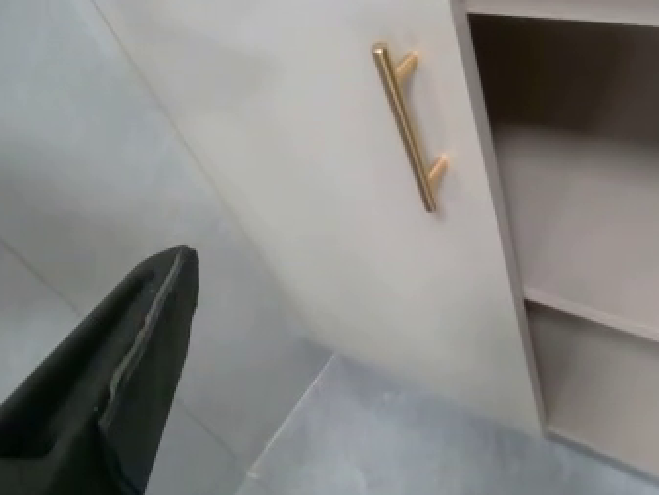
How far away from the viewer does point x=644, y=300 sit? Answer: Roughly 54.3 cm.
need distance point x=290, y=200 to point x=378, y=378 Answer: Roughly 45.5 cm.
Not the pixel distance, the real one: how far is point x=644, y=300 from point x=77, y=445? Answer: Estimated: 56.4 cm.
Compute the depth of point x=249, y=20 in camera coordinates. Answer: About 48.8 cm.
